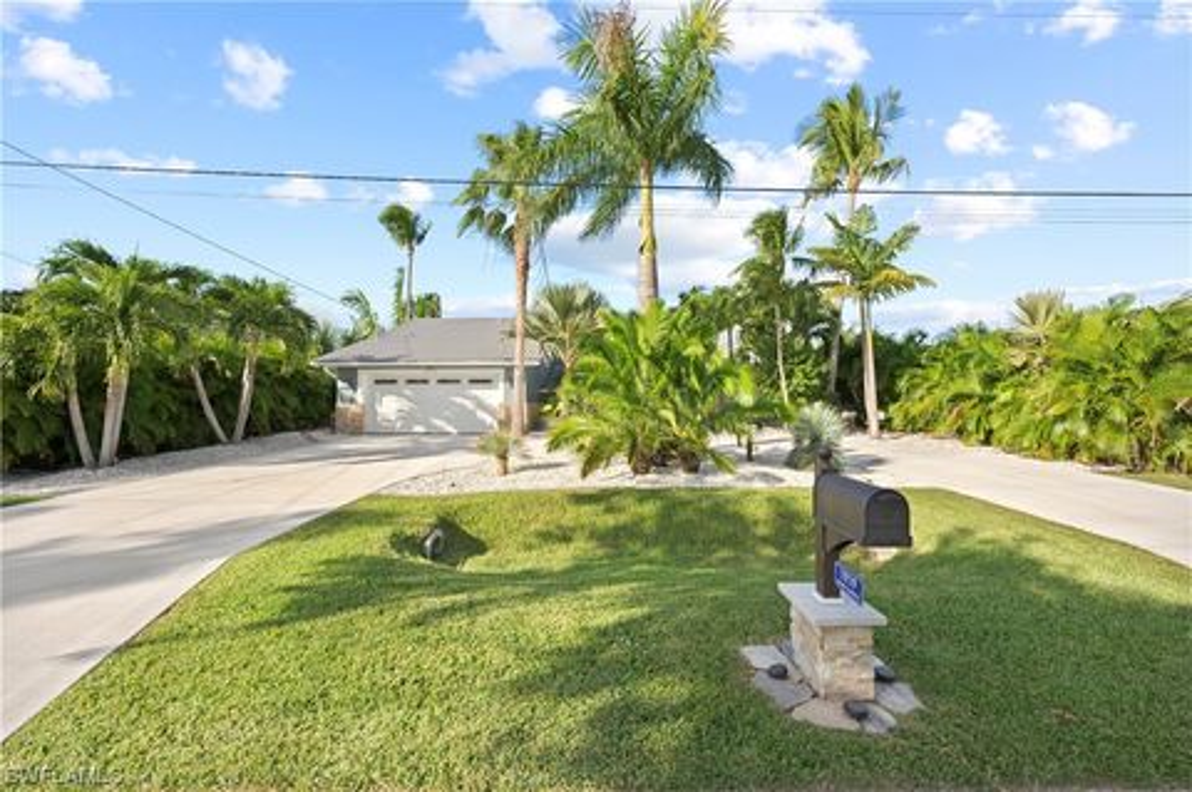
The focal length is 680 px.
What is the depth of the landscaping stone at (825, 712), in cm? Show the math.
Edges: (790, 711), (860, 724)
True size: about 32.9 cm
Size in the image = sqrt((860 - 790)^2 + (724 - 711)^2) = 71 px
Depth = focal length * true size / size in the image = 680 * 32.9 / 71 = 315.1 cm
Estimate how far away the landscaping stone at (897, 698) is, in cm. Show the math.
Edges: (875, 700), (920, 701)
True size: about 21.7 cm
Size in the image = sqrt((920 - 875)^2 + (701 - 700)^2) = 45 px
Depth = focal length * true size / size in the image = 680 * 21.7 / 45 = 327.9 cm
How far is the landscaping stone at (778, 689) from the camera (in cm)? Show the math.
Edges: (751, 679), (811, 699)
True size: about 30.8 cm
Size in the image = sqrt((811 - 751)^2 + (699 - 679)^2) = 63 px
Depth = focal length * true size / size in the image = 680 * 30.8 / 63 = 332.4 cm
